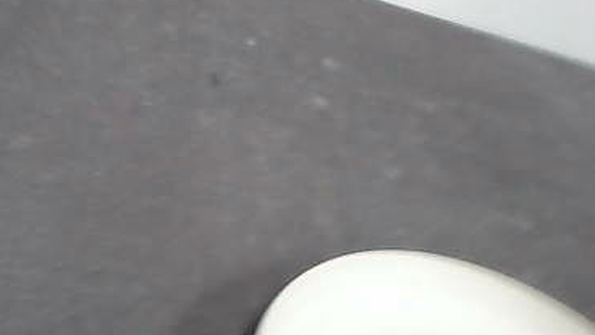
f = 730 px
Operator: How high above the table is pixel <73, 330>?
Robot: 0.000 m
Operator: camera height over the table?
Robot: 0.214 m
